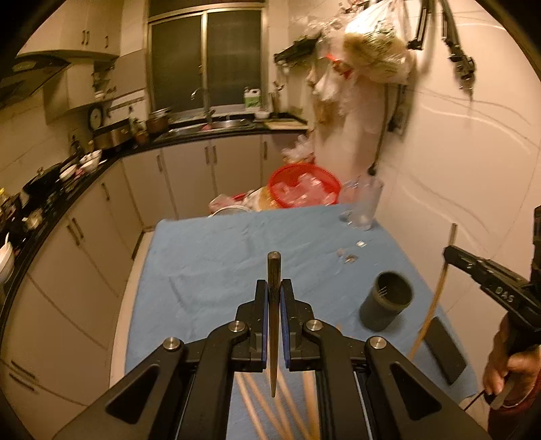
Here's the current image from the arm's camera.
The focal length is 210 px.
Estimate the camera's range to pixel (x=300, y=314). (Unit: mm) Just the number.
90
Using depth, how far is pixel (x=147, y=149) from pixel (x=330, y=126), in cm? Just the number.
125.1
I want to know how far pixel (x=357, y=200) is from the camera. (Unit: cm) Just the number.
54.8
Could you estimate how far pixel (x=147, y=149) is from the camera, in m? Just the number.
1.237
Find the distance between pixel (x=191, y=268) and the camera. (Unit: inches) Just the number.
18.2
